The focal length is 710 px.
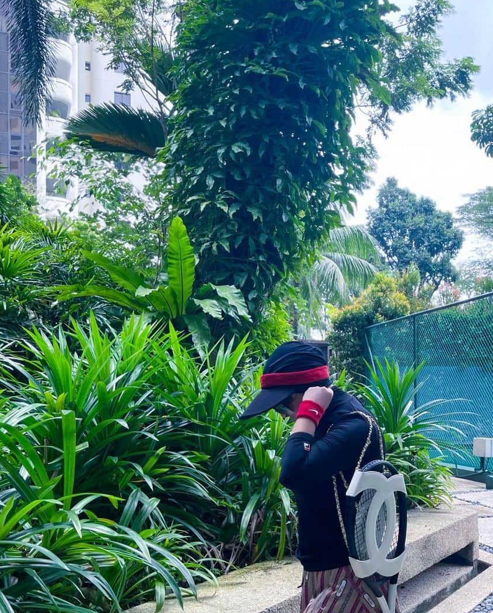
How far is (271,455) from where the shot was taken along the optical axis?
13.2 feet

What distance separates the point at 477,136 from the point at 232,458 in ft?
70.9

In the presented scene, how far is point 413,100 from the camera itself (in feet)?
56.0

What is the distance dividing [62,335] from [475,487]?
7.14 m

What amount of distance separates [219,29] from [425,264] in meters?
46.0

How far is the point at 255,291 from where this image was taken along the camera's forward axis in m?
7.77

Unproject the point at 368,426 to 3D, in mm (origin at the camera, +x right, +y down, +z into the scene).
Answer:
(396, 388, 2282)

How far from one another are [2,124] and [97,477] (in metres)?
41.1

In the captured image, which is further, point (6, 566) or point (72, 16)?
point (72, 16)

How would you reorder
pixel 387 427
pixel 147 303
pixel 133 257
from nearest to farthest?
1. pixel 387 427
2. pixel 147 303
3. pixel 133 257

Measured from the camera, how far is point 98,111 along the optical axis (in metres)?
9.25

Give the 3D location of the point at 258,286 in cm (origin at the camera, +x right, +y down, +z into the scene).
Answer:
(14, -22, 790)

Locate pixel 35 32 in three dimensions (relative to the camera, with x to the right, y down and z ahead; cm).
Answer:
(-602, -781, 2039)

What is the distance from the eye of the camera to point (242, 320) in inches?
299

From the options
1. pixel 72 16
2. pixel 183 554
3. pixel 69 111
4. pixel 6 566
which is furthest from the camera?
pixel 69 111

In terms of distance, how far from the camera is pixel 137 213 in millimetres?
12448

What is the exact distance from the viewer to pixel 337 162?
8.32 metres

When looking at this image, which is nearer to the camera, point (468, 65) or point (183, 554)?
point (183, 554)

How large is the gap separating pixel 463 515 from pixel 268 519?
1.79 m

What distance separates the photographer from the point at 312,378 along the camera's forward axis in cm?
239

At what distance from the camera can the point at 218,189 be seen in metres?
7.74

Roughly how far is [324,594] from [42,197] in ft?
91.7

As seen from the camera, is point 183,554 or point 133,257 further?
point 133,257
